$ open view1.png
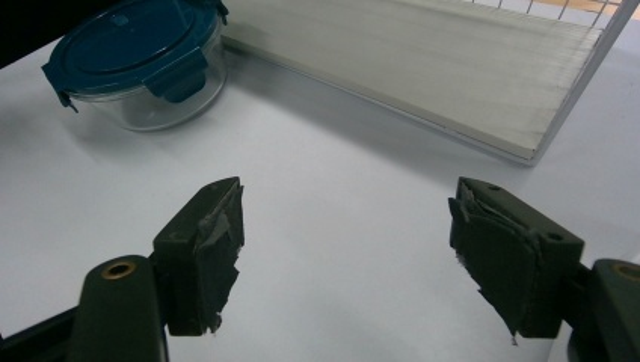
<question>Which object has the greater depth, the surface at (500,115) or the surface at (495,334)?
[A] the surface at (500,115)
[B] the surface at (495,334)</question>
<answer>[A]</answer>
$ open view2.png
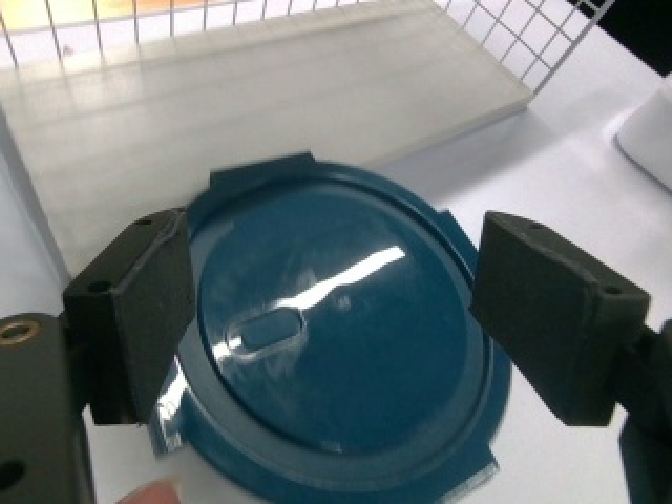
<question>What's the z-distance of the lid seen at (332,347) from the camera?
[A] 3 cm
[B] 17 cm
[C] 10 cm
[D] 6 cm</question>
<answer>[B]</answer>
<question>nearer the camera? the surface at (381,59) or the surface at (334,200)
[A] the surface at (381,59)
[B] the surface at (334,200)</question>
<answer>[B]</answer>
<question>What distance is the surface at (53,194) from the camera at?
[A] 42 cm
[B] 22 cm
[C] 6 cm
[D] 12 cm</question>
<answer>[B]</answer>
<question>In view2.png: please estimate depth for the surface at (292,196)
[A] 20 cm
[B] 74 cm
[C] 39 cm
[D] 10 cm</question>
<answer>[A]</answer>
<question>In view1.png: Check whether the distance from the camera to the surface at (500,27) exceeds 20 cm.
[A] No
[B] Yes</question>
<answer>[B]</answer>
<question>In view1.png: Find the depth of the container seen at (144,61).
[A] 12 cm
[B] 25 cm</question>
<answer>[B]</answer>
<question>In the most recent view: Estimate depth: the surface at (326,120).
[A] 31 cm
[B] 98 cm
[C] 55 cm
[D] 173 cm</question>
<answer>[A]</answer>
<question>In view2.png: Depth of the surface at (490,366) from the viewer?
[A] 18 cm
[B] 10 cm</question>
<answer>[A]</answer>
